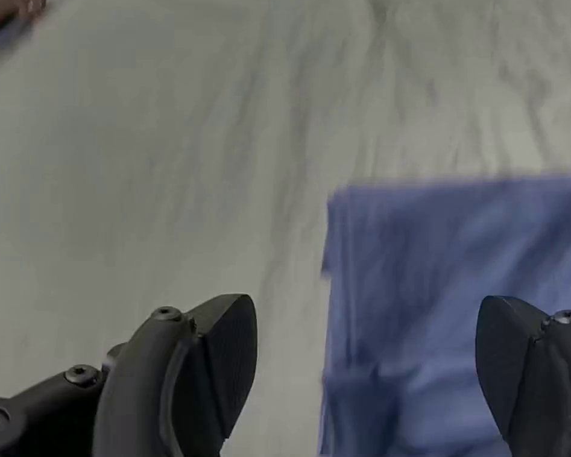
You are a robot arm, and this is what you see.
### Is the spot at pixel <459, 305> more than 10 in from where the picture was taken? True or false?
False

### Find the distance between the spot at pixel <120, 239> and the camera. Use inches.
9.0 in

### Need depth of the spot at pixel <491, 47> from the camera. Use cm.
21.5 cm

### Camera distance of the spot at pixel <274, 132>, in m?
0.231 m

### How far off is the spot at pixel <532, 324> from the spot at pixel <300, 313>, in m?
0.124 m

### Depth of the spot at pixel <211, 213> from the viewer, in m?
0.218 m

